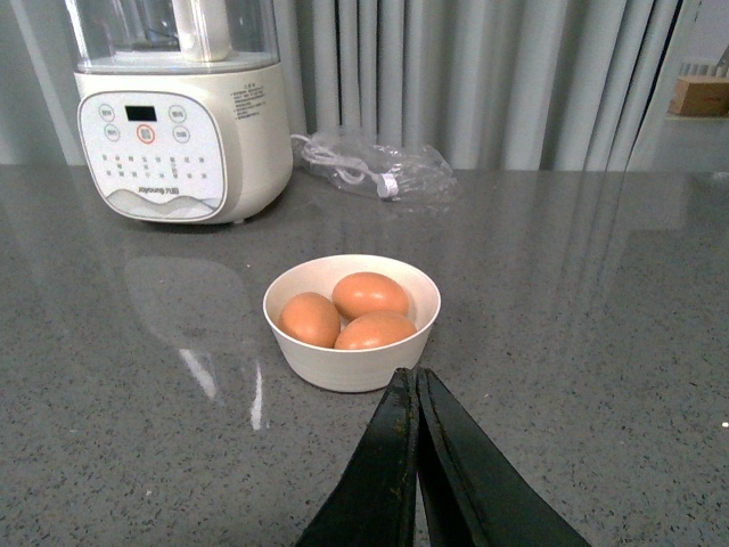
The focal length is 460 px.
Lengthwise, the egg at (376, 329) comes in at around 4.9 centimetres.
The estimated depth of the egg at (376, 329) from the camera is 28.2 centimetres.
